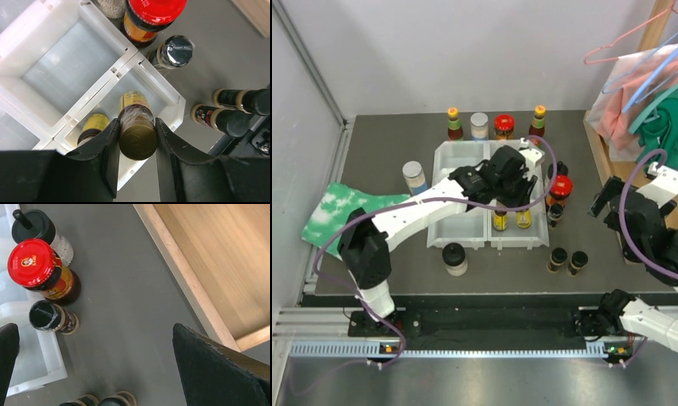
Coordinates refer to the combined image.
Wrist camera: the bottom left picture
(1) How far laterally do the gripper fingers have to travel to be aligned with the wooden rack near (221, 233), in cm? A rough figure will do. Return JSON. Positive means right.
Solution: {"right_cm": 20}
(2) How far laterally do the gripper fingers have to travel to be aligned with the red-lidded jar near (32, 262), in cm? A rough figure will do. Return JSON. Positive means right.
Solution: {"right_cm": -8}
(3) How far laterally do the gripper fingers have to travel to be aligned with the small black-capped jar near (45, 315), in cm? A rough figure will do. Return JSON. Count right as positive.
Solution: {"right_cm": -7}
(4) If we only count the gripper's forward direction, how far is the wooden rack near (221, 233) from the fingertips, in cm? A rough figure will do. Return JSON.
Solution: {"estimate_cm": 27}
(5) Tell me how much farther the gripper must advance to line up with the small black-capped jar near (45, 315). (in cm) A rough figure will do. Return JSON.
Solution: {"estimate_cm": 12}
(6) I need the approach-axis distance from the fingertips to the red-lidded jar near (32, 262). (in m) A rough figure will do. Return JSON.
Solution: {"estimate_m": 0.16}
